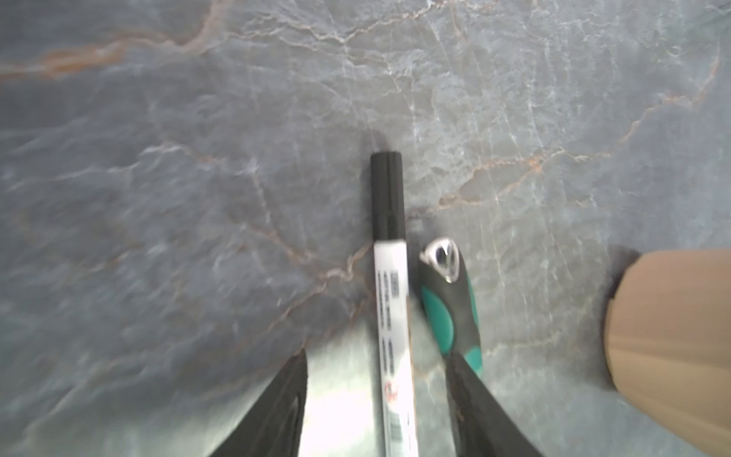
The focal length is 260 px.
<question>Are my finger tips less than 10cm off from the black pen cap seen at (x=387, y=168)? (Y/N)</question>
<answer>Y</answer>
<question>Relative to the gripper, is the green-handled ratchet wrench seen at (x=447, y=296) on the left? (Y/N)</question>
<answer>N</answer>
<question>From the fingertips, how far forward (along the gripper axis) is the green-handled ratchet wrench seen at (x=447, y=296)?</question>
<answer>20mm</answer>
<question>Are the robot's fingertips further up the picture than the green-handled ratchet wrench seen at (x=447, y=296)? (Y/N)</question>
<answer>N</answer>
